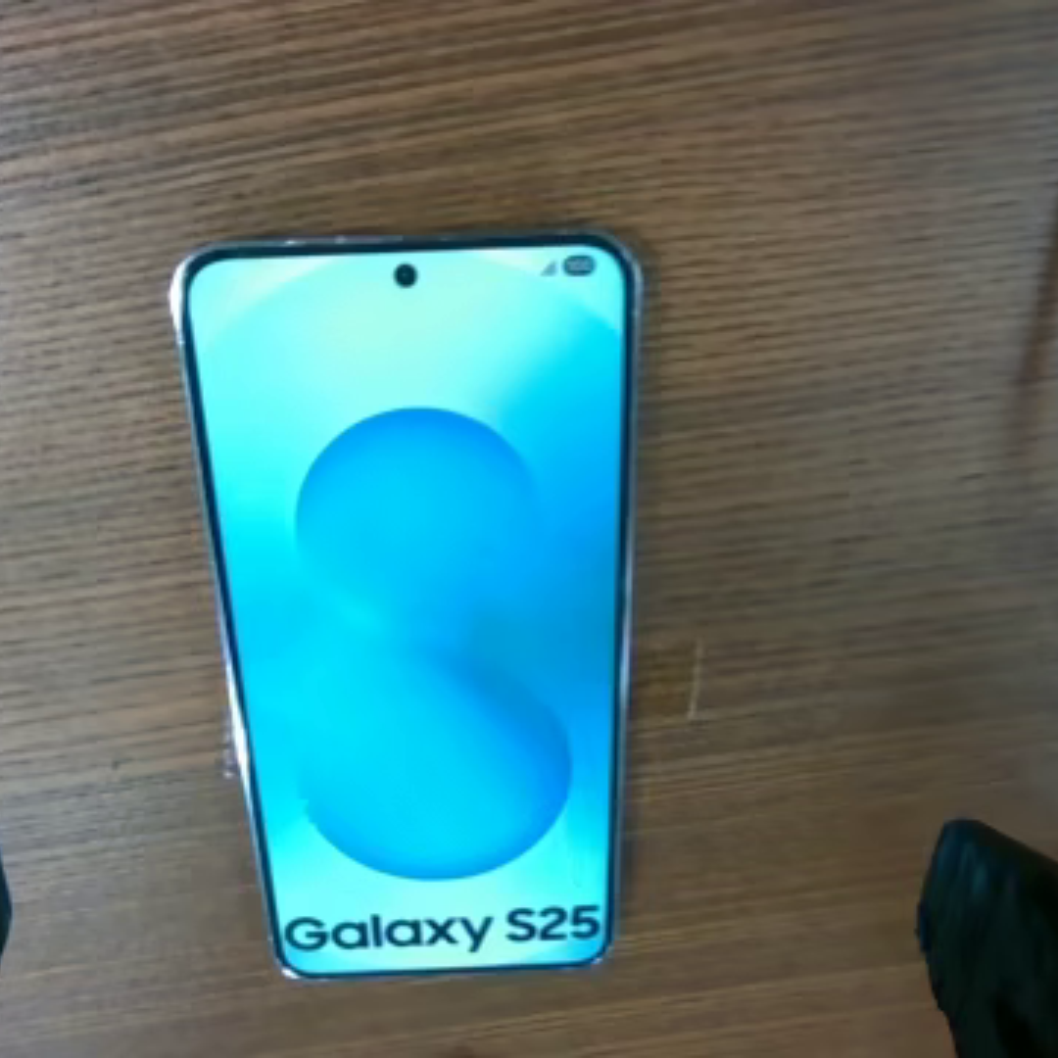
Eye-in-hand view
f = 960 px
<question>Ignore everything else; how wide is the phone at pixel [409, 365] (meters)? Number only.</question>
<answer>0.071</answer>
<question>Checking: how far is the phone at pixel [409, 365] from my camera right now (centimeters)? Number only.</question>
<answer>15.0</answer>
